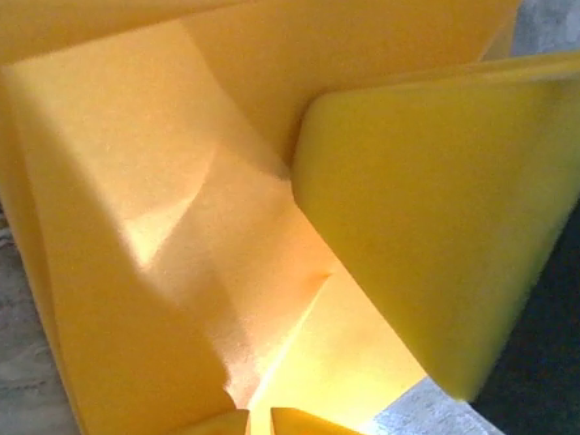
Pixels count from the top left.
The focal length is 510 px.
- distance from the spot at pixel (257,302) to the spot at pixel (24,389)? Answer in inches.
= 1.4
- Please verify whether the lens is less than 9.4 inches from the spot at pixel (384,419). Answer yes or no.
= Yes.
- Estimate the distance that separates the spot at pixel (384,419) and the spot at pixel (207,156). Answer in inches.
= 4.3
- Is the spot at pixel (290,214) more than 7 inches from where the picture was taken? Answer yes or no.
= No.
- how far away is the spot at pixel (406,112) from the spot at pixel (250,238)
Answer in inches.
= 1.2
- Can you tell how far the spot at pixel (207,156) is from the camera? Answer in inches.
= 2.6
